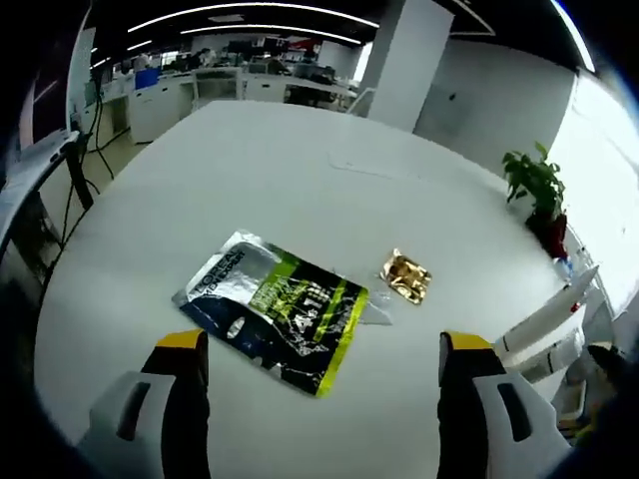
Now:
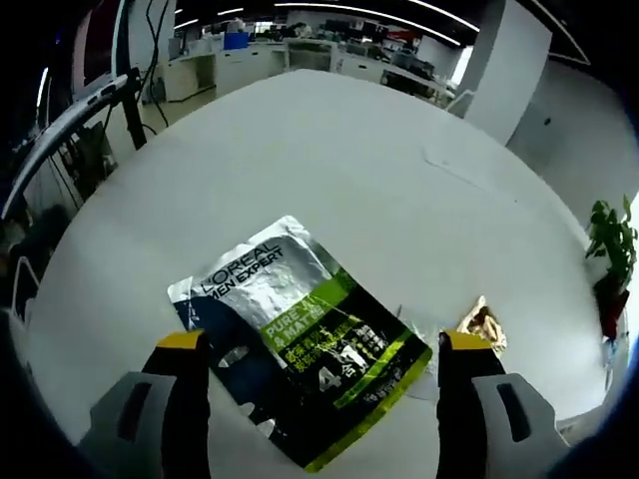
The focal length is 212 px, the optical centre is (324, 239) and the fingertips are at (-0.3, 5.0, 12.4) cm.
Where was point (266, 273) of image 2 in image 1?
[238, 268]
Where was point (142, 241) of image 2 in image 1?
[131, 273]
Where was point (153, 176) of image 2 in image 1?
[118, 222]
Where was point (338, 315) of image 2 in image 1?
[294, 282]
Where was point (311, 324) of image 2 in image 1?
[278, 291]
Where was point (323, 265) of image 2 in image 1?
[274, 254]
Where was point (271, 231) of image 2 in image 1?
[232, 241]
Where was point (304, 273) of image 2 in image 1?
[262, 262]
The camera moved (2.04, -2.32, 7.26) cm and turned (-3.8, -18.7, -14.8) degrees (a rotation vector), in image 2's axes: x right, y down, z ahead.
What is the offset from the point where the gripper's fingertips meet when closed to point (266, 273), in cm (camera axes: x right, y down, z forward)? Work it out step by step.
In image 1: (238, 268)
Lens distortion: too large to triangulate
Estimated depth ≈ 14.7 cm
Right of the camera ≈ -4.2 cm
Down from the camera ≈ 2.5 cm
From the fingertips = (right, down, depth) − fingertips = (-4.2, 2.5, 14.7) − (-0.3, 5.0, 12.4) = (-3.9, -2.5, 2.3) cm
Between the fingers? no
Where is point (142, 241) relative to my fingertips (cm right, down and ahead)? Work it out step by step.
In image 1: (131, 273)
Lens distortion: too large to triangulate
Estimated depth ≈ 14.1 cm
Right of the camera ≈ -16.7 cm
Down from the camera ≈ 0.3 cm
From the fingertips = (right, down, depth) − fingertips = (-16.7, 0.3, 14.1) − (-0.3, 5.0, 12.4) = (-16.4, -4.7, 1.7) cm
Between the fingers? no
